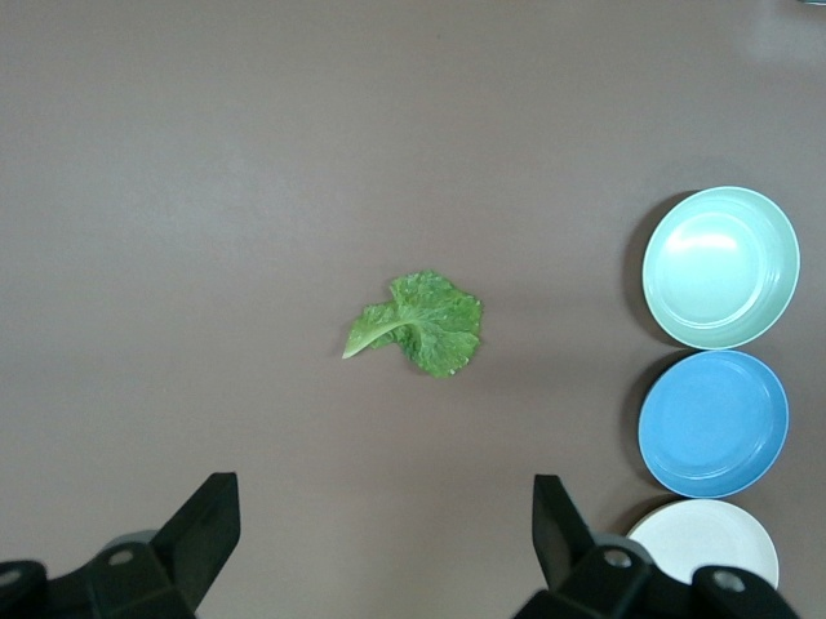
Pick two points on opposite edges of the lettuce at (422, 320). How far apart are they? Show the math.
Actual size ~ 14.1 cm
Edge pixels: (364, 309), (478, 332)
Size in the image = sqrt((478 - 364)**2 + (332 - 309)**2) = 116 px
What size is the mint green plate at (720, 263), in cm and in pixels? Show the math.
Actual size ~ 19.7 cm
Edge pixels: (721, 187), (721, 348)
Size in the image = 348 - 187 = 161 px
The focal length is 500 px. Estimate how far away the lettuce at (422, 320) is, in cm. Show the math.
Depth = focal length * actual size / size in the image = 500 * 14.1 / 116 = 60.8 cm
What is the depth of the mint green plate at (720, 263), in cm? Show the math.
Depth = focal length * actual size / size in the image = 500 * 19.7 / 161 = 61.2 cm
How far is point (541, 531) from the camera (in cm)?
13.9
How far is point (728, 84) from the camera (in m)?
0.597
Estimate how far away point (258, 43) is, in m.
0.560
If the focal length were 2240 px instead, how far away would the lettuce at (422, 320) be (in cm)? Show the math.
Depth = focal length * actual size / size in the image = 2240 * 14.1 / 116 = 272.3 cm
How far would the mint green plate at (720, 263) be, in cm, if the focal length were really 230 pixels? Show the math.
Depth = focal length * actual size / size in the image = 230 * 19.7 / 161 = 28.1 cm
